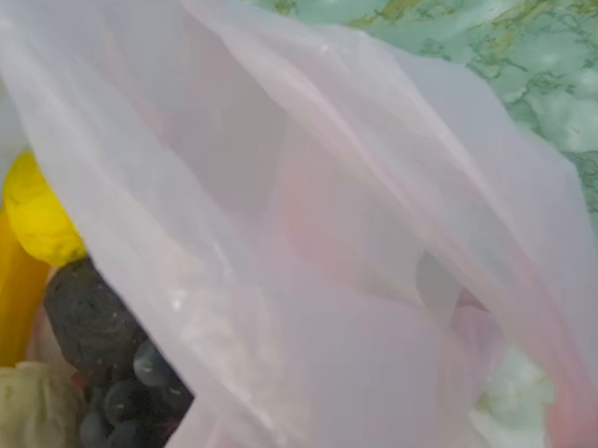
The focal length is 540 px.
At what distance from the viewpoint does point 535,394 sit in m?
0.194

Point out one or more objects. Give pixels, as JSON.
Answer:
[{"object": "banana", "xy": [4, 306]}]

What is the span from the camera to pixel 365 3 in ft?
0.892

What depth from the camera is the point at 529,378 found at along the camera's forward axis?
196mm

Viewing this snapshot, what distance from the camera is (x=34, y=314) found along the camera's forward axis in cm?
30.5

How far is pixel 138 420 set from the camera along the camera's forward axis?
0.813ft

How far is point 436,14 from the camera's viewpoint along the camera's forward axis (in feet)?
0.813

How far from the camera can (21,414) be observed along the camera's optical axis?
25.9cm

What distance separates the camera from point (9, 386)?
26.4 cm

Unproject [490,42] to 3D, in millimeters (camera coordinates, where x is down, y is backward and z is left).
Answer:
(-77, -230, -88)
